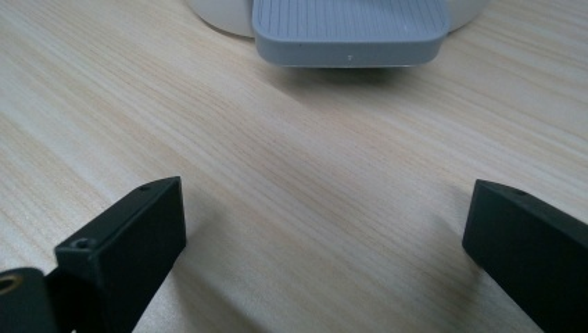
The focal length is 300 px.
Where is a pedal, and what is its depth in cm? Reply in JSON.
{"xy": [350, 31], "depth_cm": 9.9}
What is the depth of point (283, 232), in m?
0.100
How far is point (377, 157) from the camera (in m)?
0.113
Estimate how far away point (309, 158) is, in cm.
11.3
